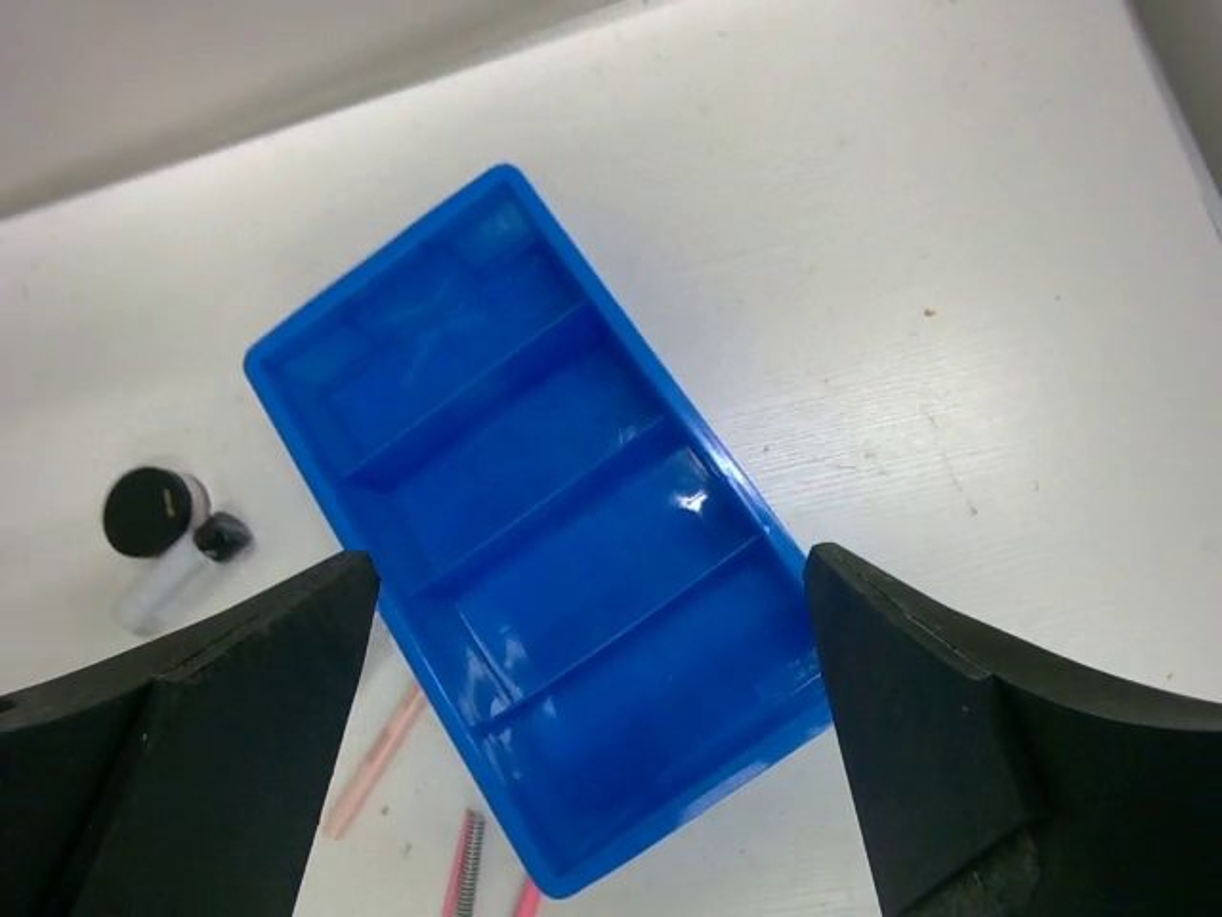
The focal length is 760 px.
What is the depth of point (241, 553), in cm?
50.7
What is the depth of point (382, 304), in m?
0.459
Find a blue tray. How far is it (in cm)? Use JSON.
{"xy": [596, 606], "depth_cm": 45.5}
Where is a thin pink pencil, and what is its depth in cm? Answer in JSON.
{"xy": [409, 707], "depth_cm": 46.3}
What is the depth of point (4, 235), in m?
0.585
